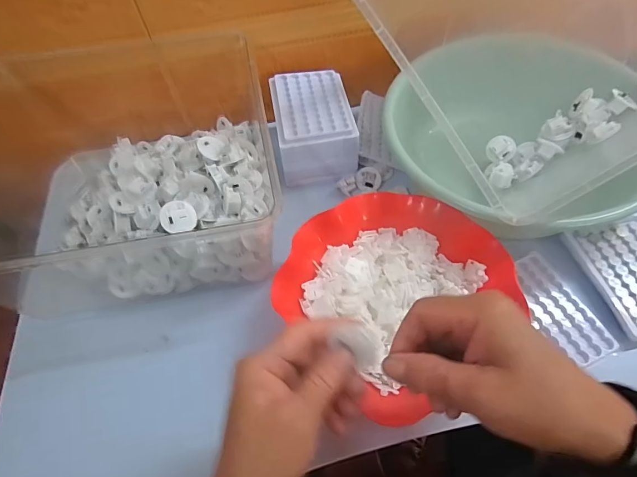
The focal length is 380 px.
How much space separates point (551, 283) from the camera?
1.342 ft

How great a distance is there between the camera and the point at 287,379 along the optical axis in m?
0.229

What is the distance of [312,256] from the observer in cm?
40.7

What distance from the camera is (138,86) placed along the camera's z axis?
0.531 metres

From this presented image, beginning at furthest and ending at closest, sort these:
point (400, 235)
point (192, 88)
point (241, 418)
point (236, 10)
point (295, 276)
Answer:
point (192, 88), point (236, 10), point (400, 235), point (295, 276), point (241, 418)

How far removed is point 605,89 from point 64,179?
2.311 ft

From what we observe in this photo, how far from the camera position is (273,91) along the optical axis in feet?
1.669

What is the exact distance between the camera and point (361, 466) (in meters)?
0.637

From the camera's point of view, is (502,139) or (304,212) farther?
(304,212)

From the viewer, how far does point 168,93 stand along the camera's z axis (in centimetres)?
53.6

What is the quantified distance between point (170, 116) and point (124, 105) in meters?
0.067

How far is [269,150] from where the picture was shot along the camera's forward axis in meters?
0.358

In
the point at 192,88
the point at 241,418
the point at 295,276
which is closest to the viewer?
the point at 241,418

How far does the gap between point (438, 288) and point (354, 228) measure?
0.111 meters

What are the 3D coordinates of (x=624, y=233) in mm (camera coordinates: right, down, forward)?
(344, -5, 423)

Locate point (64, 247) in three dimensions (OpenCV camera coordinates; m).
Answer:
(-0.302, 0.011, 0.454)

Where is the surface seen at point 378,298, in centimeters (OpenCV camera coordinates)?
(6.3, 6.3, 39.2)

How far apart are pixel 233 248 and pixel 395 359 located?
19.7cm

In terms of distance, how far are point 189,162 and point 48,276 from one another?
0.663ft

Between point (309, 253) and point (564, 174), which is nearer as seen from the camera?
point (309, 253)

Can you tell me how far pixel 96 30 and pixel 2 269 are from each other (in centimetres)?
31.3

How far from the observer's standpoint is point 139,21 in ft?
1.499

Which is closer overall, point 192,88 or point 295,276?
point 295,276
